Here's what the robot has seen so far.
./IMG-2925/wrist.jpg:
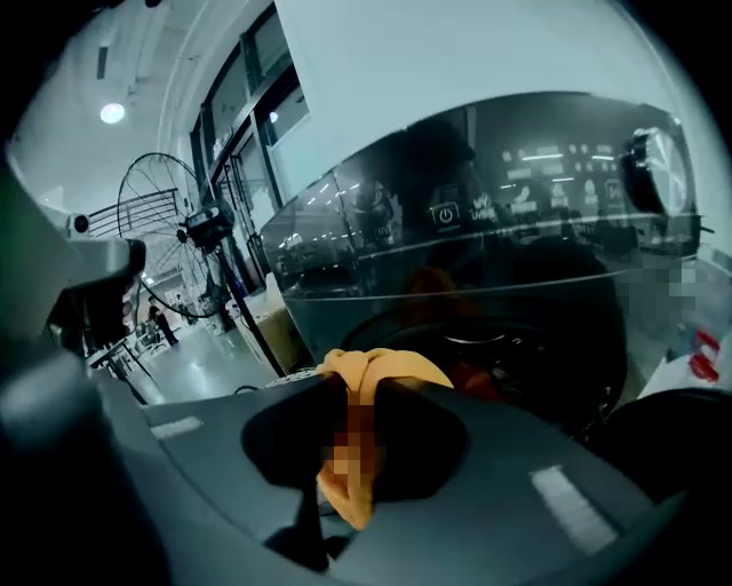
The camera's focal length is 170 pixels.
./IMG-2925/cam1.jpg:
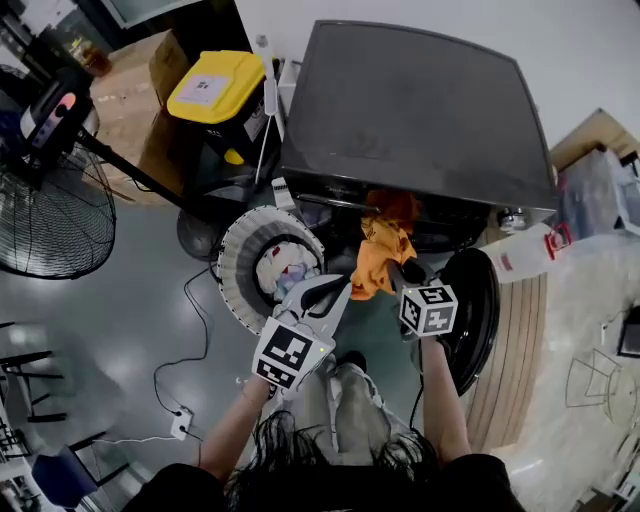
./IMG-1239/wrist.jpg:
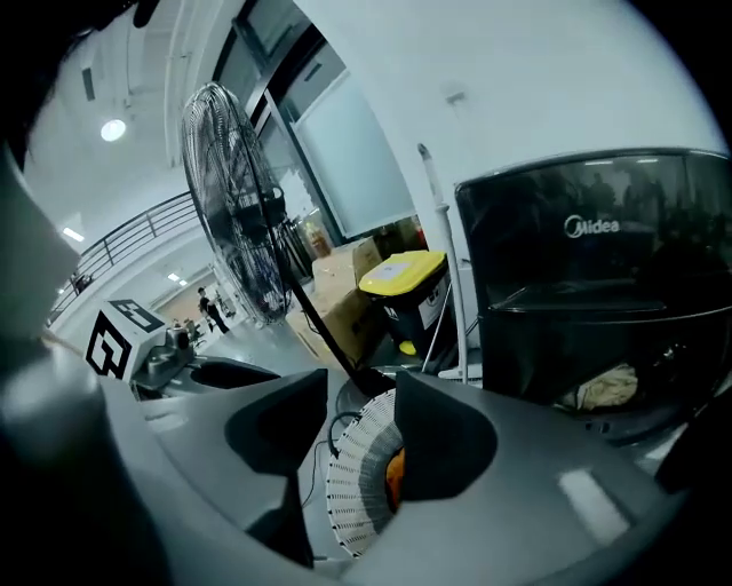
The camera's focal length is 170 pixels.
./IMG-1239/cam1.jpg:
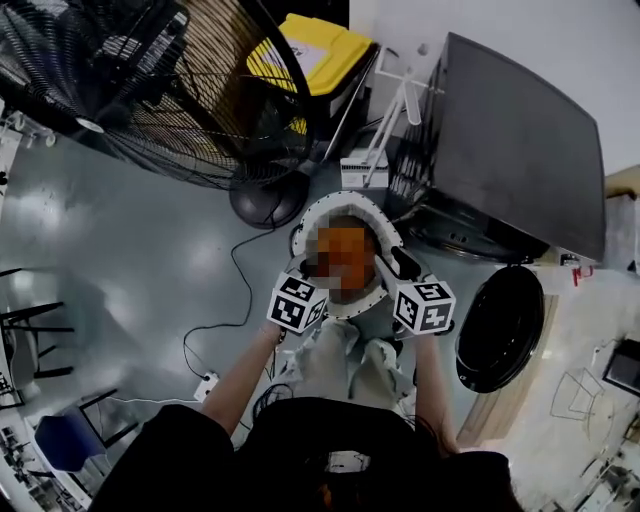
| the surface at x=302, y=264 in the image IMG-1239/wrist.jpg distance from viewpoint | 223.9 cm |
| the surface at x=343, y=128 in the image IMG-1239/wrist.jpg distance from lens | 103.3 cm |
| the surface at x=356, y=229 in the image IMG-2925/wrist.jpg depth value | 15.5 cm |
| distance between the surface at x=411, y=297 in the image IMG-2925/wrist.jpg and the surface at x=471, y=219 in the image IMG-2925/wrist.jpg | 7.9 cm |
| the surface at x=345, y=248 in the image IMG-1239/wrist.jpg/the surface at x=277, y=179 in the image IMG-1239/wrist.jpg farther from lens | the surface at x=277, y=179 in the image IMG-1239/wrist.jpg |
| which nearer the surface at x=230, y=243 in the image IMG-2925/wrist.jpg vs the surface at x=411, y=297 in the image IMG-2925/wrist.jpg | the surface at x=411, y=297 in the image IMG-2925/wrist.jpg |
